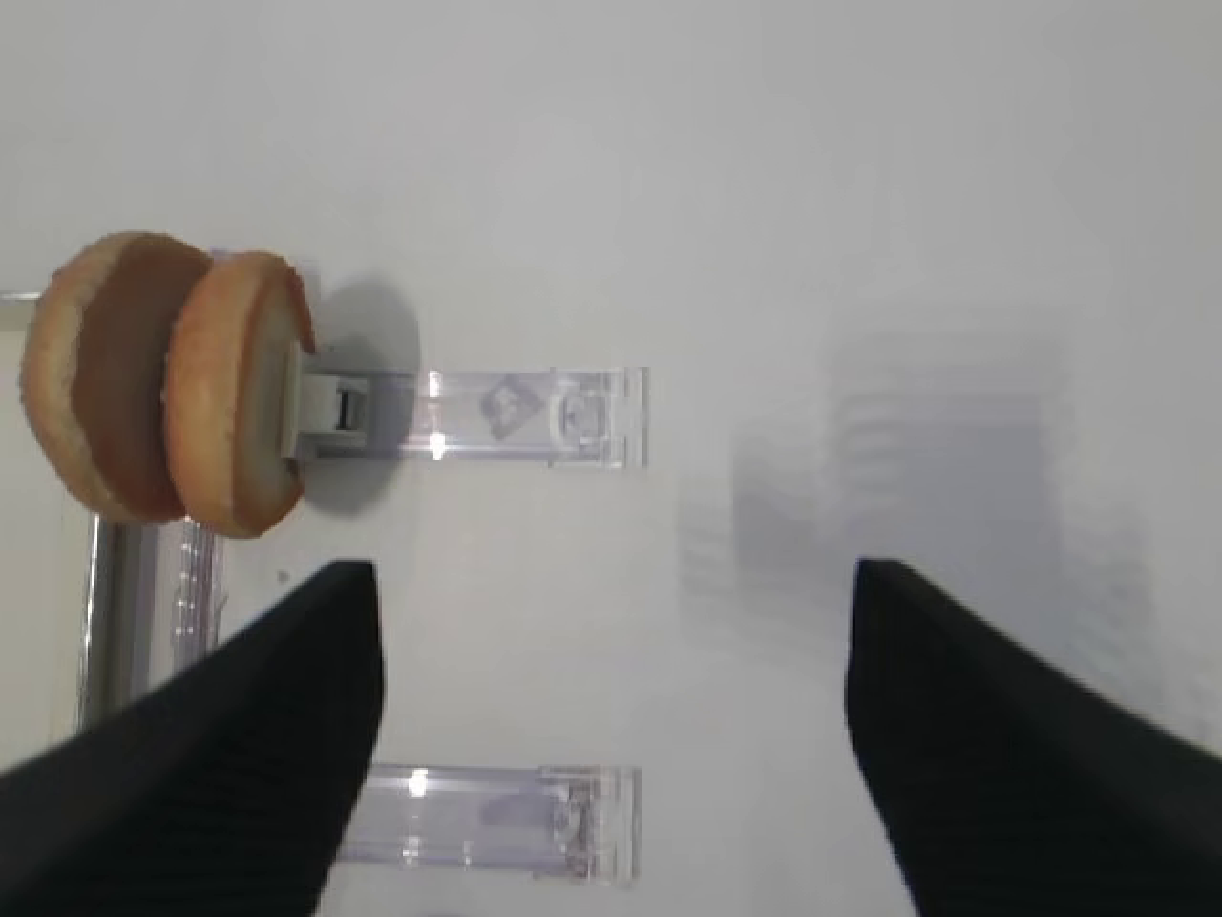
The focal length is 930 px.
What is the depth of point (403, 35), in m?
0.37
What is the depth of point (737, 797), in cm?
34.2
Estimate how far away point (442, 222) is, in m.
0.37
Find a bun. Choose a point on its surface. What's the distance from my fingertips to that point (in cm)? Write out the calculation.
Where the fingertips would meet: at (613, 619), depth ≈ 12.2 cm
Bun: at (243, 314), depth ≈ 27.6 cm
Forward = object depth - fingertip depth = 27.6 - 12.2 = 15.4 cm
Right of the fingertips ≈ -11.0 cm
Down from the fingertips ≈ -5.9 cm
Distance = sqrt(forward^2 + right^2 + down^2) = sqrt(15.4^2 + (-11.0)^2 + (-5.9)^2) = 19.8 cm
